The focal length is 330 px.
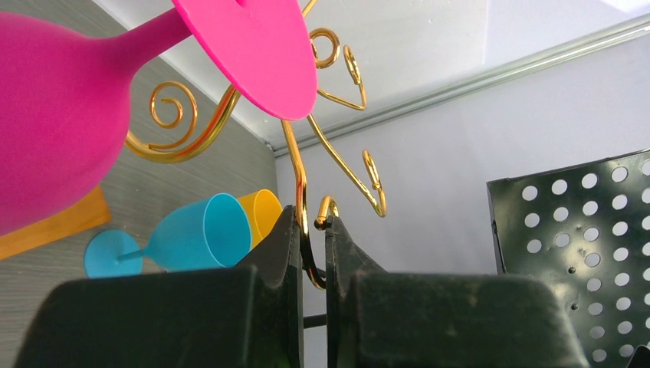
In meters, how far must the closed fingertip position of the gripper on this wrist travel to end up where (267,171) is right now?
0.737

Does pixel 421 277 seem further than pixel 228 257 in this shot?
No

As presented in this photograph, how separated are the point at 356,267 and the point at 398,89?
795 mm

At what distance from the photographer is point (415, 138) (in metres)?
0.849

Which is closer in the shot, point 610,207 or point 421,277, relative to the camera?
point 421,277

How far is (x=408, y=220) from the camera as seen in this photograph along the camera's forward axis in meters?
0.788

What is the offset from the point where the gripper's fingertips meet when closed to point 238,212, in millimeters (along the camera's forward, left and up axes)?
(241, 98, -15)

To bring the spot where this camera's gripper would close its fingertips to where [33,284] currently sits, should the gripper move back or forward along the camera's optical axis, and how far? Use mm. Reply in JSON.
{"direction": "forward", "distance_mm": 165}

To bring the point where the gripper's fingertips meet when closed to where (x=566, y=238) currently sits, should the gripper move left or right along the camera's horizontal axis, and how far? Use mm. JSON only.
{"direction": "right", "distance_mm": 373}

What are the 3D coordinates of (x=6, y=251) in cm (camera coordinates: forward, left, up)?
(28.6, 27.7, -5.8)

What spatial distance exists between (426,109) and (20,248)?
82.2cm

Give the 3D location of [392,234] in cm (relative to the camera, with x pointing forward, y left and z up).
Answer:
(79.0, -16.2, -12.0)

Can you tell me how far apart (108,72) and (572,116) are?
88.9 cm

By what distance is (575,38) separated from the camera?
0.742 m

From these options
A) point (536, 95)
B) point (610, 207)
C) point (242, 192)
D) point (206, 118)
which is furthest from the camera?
point (536, 95)

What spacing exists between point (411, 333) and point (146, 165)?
533mm

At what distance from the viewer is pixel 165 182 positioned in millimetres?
514

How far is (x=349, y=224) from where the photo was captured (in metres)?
0.836

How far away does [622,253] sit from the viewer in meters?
0.506

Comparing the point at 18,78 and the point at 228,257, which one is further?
the point at 228,257

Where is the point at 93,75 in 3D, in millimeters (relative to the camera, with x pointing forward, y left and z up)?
(96, 68, 32)

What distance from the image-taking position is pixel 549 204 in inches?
19.24

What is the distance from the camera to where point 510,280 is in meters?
0.035

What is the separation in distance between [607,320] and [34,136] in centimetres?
73.2

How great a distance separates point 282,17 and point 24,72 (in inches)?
2.78

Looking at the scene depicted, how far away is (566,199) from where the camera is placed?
1.596 ft

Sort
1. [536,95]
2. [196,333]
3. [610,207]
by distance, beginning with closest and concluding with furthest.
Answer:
[196,333]
[610,207]
[536,95]
